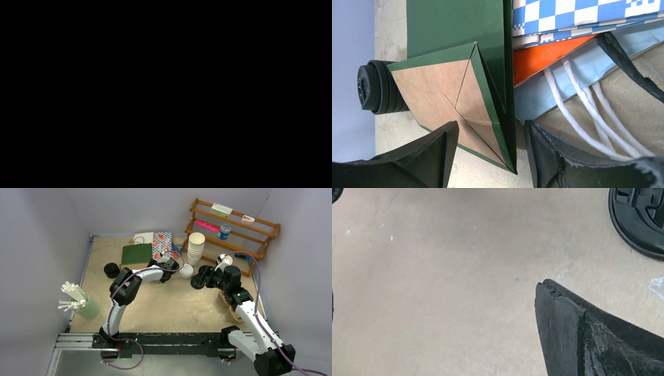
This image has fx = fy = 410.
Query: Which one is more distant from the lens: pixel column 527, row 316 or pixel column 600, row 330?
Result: Pixel column 527, row 316.
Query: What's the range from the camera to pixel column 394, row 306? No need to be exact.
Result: 0.42 m.
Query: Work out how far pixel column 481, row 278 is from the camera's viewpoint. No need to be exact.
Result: 0.37 m.
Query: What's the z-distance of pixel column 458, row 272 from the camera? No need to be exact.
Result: 0.38 m.
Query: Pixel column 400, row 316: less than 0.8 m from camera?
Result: Yes.
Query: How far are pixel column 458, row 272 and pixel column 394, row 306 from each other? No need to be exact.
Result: 0.09 m.
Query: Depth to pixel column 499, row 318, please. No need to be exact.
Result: 0.36 m.
